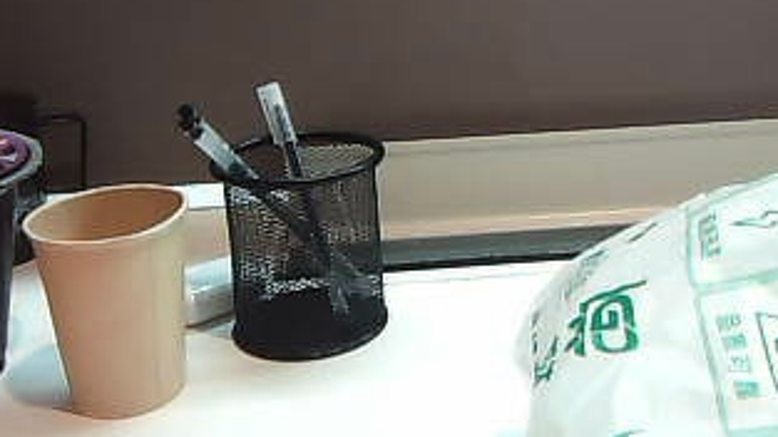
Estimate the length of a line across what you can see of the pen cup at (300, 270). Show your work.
Physical span: about 9.6 cm
Opposite edges: (297, 178), (303, 359)
Span in the image = sqrt((303 - 297)^2 + (359 - 178)^2) = 181 px
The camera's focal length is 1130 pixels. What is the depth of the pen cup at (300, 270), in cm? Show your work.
Distance = focal length * physical span / span in the image = 1130 * 9.6 / 181 = 59.9 cm
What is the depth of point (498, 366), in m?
0.57
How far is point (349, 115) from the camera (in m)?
0.79
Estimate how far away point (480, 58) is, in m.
0.79
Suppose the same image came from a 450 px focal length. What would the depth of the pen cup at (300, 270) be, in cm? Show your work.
Distance = focal length * physical span / span in the image = 450 * 9.6 / 181 = 23.9 cm
